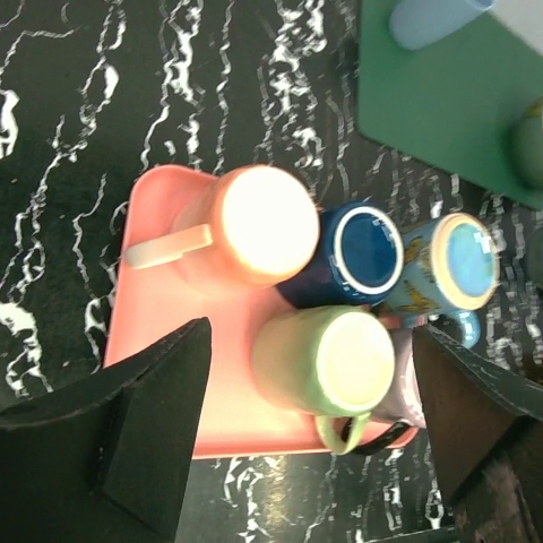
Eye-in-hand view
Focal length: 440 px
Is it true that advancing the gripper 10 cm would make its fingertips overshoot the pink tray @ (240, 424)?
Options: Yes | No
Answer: Yes
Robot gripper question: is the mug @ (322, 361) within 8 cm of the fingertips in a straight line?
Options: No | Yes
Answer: No
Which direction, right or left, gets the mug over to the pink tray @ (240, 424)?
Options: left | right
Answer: left
